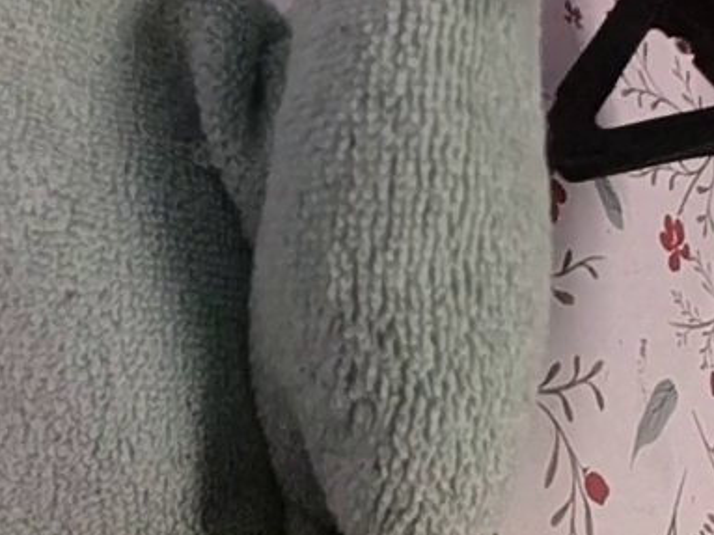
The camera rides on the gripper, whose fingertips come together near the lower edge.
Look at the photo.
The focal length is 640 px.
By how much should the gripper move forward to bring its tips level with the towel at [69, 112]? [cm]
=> 2.4 cm
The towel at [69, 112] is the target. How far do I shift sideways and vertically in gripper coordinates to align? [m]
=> left: 0.054 m and up: 0.063 m
